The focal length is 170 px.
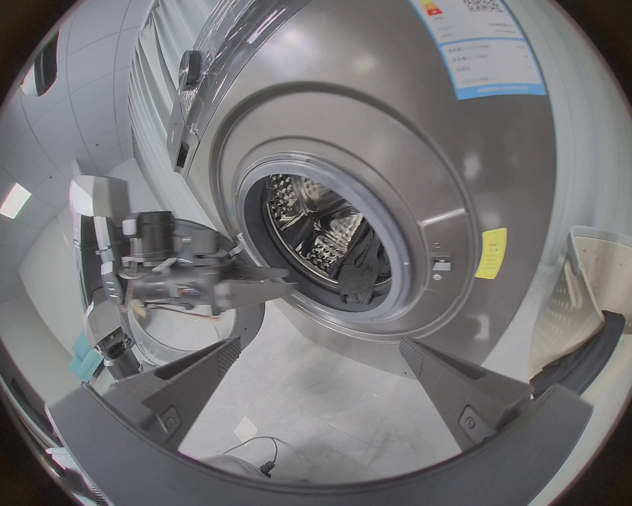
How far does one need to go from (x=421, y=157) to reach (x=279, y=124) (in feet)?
0.455

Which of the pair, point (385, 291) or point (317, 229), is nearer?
point (385, 291)

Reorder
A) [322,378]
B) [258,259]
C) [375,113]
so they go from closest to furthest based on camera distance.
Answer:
[375,113] < [258,259] < [322,378]

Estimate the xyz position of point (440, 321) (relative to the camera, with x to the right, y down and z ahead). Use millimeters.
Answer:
(174, 96, 196)

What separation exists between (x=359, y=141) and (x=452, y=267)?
5.88 inches

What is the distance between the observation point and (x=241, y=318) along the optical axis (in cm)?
43.1

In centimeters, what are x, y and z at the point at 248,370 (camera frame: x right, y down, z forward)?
(-31.3, 54.3, 66.7)

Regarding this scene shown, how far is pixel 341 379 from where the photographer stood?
1.622 feet

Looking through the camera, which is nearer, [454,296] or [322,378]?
[454,296]

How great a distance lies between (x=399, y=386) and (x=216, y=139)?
2.344 feet

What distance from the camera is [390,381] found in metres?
0.422

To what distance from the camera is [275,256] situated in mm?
407

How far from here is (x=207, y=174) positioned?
27.4 centimetres

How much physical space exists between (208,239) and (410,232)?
0.230 m

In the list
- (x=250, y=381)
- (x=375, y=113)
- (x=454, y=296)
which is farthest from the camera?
(x=250, y=381)

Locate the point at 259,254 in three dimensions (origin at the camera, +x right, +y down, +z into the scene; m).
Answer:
(-0.129, 0.003, 0.378)

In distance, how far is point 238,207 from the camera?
0.289 m

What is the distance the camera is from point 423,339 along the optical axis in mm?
238

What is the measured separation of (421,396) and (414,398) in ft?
0.067

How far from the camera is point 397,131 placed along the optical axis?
0.333 feet

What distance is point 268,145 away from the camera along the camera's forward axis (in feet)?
0.586

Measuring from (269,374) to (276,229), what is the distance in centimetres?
61.1

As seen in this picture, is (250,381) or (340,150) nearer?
(340,150)
